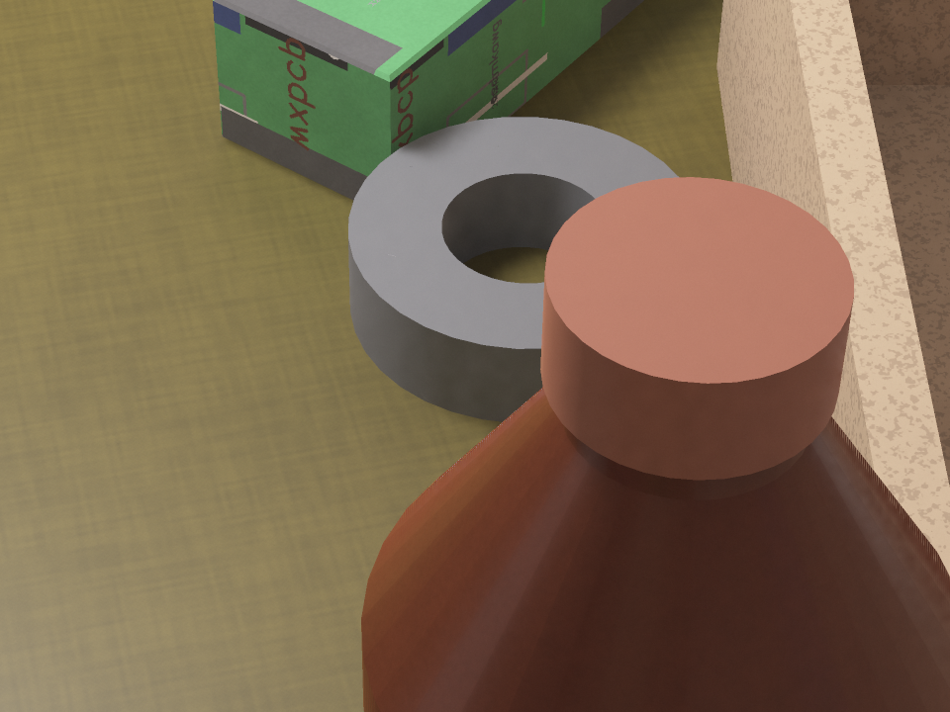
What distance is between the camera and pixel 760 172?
48.4cm

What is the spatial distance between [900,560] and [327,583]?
0.19 meters

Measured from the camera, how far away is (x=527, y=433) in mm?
265

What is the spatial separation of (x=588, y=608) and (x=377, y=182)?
0.25 meters

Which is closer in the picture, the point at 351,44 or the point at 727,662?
the point at 727,662

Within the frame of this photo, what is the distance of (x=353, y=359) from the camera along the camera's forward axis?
0.49m

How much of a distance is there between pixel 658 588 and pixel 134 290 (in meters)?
0.26

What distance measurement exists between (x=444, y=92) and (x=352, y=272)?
0.163 feet

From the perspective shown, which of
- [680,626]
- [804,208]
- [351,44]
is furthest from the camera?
[351,44]

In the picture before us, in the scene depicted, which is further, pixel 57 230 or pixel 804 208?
pixel 57 230

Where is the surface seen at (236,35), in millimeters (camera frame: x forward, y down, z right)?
(511, -64, -48)

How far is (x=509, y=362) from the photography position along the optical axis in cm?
46.4

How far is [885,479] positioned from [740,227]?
0.382 ft

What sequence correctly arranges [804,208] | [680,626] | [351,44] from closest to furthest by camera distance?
1. [680,626]
2. [804,208]
3. [351,44]

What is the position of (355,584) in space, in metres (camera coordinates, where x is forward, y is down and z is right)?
(0.445, 0.040, -0.021)

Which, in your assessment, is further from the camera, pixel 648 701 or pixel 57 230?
pixel 57 230

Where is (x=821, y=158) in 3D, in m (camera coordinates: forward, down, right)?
(0.414, -0.032, 0.056)

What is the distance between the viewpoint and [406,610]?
27.5 cm

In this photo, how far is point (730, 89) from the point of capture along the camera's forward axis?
1.738ft

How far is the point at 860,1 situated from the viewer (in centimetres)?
53.1

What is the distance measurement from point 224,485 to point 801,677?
8.61 inches

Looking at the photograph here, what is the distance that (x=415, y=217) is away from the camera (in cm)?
48.8

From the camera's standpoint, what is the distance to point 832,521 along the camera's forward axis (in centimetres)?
25.9
